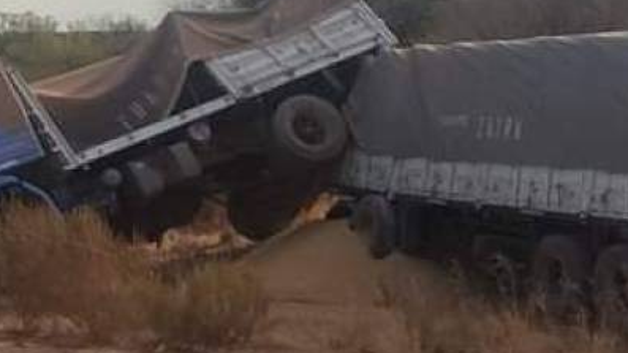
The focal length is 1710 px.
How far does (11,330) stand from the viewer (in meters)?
15.7

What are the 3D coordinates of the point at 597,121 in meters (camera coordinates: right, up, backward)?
(2.73, 0.53, -16.41)

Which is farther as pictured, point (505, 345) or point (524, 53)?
point (524, 53)

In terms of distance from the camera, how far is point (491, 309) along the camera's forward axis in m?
16.0

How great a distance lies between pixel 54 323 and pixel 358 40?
8.03 metres

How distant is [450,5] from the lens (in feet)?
153

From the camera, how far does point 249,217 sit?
24144 mm

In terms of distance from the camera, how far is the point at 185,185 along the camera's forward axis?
21785mm

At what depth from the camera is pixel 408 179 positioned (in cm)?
2034

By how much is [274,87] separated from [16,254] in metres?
5.77

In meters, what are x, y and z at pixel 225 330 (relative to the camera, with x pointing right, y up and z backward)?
(-0.75, -1.30, -14.48)

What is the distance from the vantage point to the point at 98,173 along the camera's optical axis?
21283mm

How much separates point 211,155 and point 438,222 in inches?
141

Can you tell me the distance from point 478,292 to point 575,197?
2.54 meters

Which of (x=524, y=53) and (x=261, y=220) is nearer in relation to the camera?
(x=524, y=53)

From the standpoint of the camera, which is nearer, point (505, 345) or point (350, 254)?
point (505, 345)

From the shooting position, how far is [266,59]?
71.8 ft

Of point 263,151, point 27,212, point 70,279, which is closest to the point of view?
point 70,279

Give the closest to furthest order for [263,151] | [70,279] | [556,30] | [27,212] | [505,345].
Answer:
[505,345] → [70,279] → [27,212] → [263,151] → [556,30]

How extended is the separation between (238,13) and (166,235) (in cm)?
336

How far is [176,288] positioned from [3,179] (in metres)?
5.80

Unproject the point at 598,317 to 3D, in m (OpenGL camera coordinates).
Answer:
(2.55, -1.26, -15.21)

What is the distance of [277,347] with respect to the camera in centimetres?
1457
